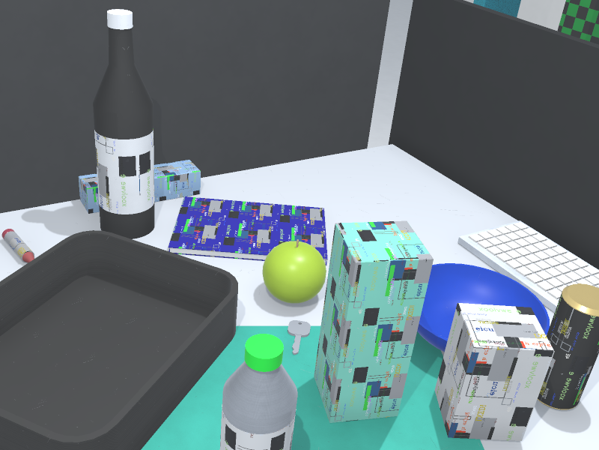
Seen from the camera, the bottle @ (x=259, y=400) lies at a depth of 525mm.
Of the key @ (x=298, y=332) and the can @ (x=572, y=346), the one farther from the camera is the key.
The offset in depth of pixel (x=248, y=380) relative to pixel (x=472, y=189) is -645mm.
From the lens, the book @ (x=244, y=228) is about 975mm away.
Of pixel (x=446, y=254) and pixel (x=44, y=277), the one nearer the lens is pixel (x=44, y=277).
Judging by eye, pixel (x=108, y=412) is 657mm from the camera.
